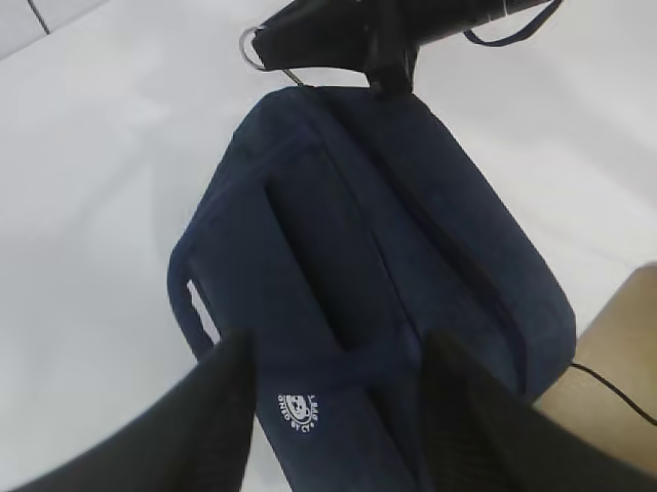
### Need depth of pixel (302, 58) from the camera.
The camera is 0.298m from pixel (302, 58).

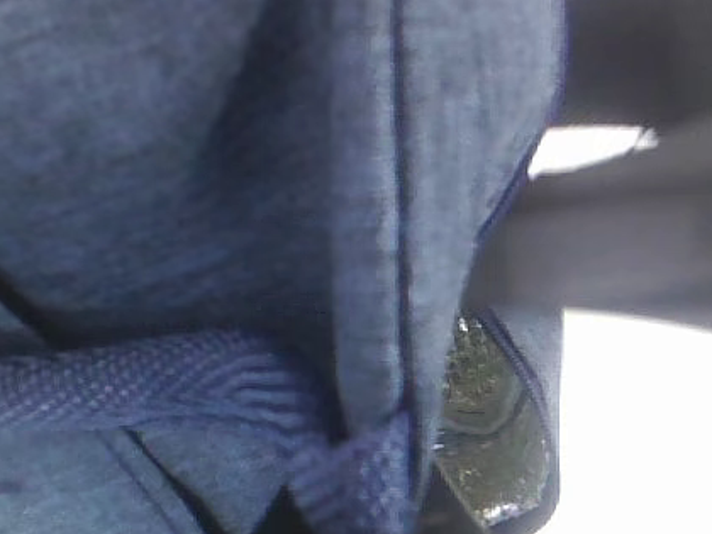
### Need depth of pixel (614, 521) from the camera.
The camera is 0.346m from pixel (614, 521).

